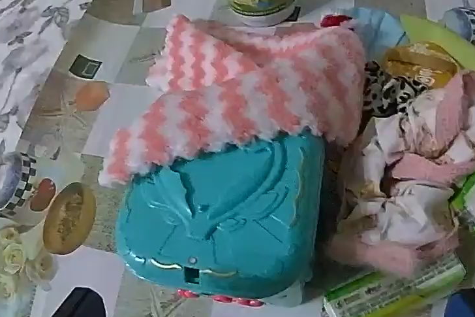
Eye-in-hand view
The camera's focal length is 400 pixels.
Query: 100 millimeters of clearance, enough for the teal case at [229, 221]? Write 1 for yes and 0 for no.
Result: 1
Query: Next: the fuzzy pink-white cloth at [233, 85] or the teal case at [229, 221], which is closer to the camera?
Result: The fuzzy pink-white cloth at [233, 85] and the teal case at [229, 221] differ in depth, and the closer of them is the teal case.
